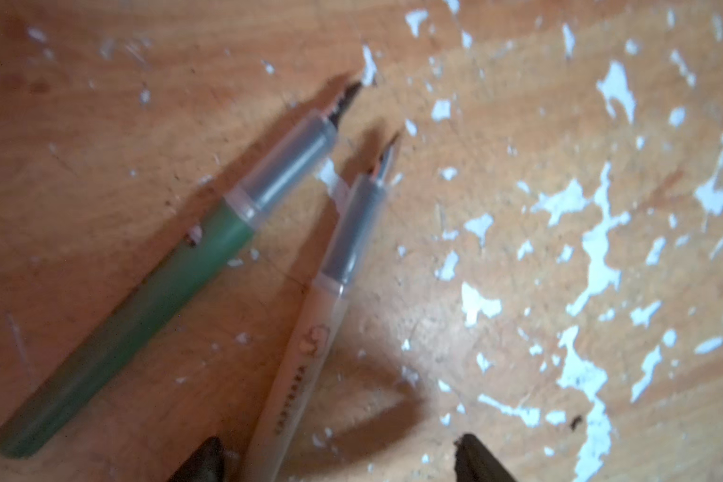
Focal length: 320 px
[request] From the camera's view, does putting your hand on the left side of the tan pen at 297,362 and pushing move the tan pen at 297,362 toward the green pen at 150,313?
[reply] No
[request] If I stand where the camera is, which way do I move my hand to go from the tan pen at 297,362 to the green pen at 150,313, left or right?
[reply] Left
